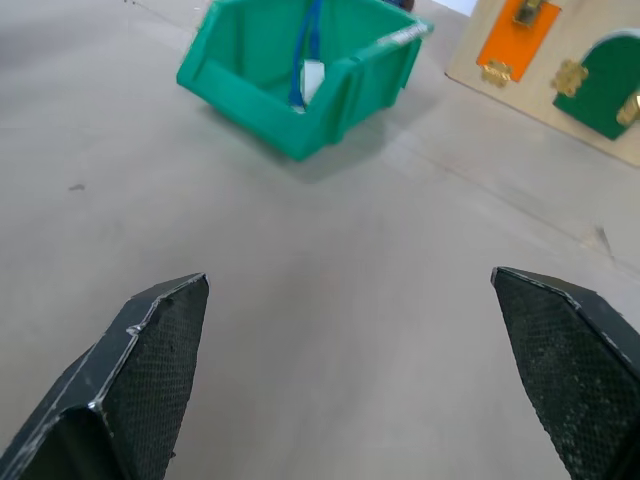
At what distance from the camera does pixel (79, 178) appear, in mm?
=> Approximately 252 mm.
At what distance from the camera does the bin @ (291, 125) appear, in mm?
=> Approximately 266 mm.
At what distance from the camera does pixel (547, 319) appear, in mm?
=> Approximately 79 mm.
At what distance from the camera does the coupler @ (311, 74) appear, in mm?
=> Approximately 325 mm.
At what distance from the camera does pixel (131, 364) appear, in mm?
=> Approximately 63 mm.
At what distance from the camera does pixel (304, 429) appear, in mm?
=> Approximately 169 mm.
